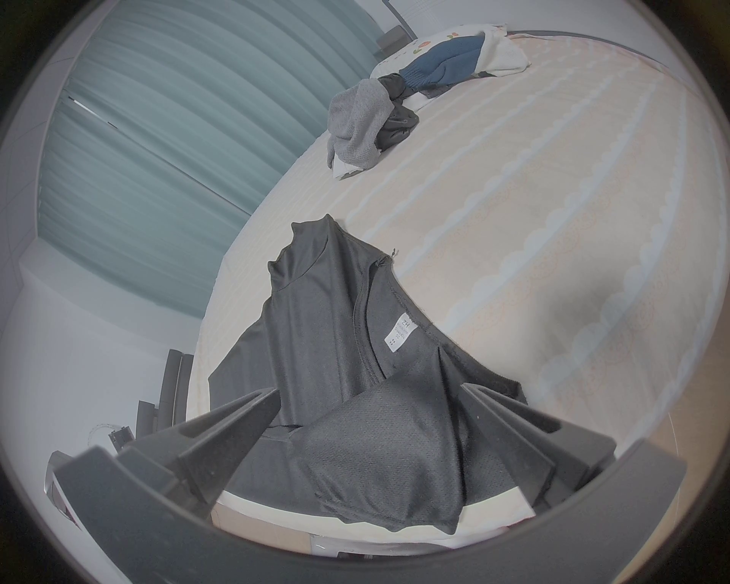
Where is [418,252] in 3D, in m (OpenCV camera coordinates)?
(0.054, -0.040, 0.194)

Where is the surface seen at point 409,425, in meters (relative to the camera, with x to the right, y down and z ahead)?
(0.033, 0.098, 0.128)

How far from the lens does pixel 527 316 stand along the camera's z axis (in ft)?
0.37

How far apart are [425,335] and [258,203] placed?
1.70 m

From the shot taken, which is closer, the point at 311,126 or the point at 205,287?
the point at 311,126

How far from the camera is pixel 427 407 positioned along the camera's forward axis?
0.12 m

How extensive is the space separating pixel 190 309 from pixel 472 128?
291.6 cm

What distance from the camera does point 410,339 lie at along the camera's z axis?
15.8 centimetres

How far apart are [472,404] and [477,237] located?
13.9 centimetres

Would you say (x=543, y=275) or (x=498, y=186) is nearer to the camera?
(x=543, y=275)

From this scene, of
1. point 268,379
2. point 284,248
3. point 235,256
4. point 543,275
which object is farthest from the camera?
point 235,256

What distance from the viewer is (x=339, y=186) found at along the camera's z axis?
383 millimetres

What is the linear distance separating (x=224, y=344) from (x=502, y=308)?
63.7 centimetres

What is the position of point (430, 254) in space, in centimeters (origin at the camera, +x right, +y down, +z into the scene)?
(6.3, -3.6, 18.4)

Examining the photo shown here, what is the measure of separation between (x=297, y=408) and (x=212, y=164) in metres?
1.71

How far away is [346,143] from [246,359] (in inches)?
17.92

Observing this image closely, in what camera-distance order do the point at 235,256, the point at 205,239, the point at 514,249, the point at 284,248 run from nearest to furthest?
the point at 514,249, the point at 284,248, the point at 235,256, the point at 205,239

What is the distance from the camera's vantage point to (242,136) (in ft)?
3.29

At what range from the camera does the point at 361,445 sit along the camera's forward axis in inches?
5.57

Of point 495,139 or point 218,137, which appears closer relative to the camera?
point 495,139

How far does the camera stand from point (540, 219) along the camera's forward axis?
124 millimetres

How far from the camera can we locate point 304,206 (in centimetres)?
47.4

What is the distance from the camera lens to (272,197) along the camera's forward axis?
91.2 centimetres
